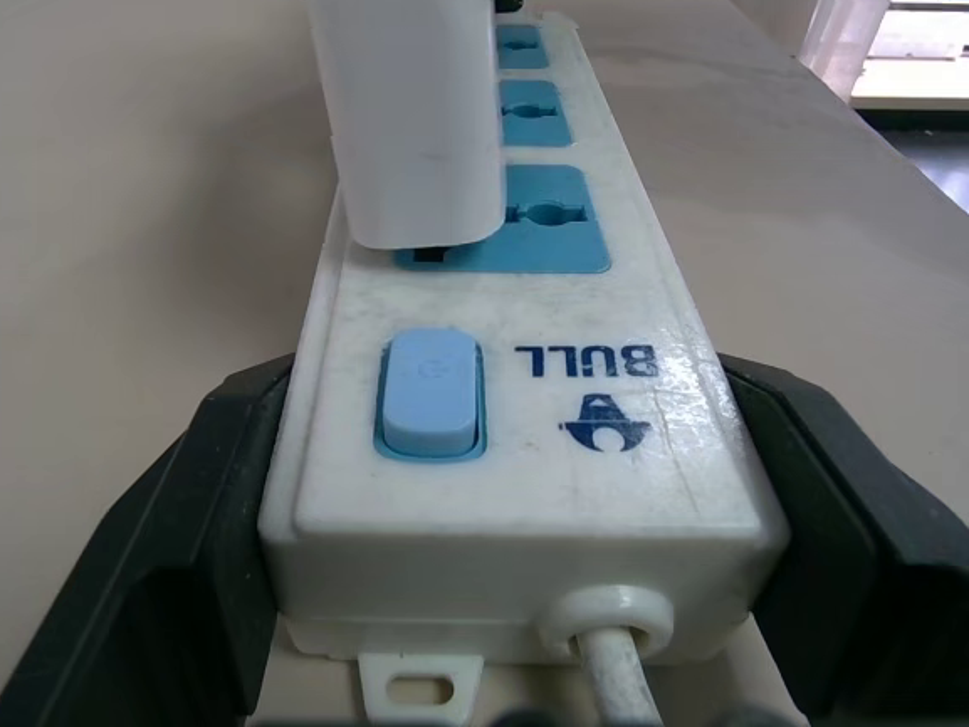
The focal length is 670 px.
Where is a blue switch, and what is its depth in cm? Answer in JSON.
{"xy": [429, 420], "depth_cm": 7.5}
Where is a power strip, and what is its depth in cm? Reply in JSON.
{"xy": [612, 504], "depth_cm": 7.1}
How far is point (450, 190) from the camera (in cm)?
9.2
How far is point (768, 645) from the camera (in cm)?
7.3
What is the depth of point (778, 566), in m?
0.070
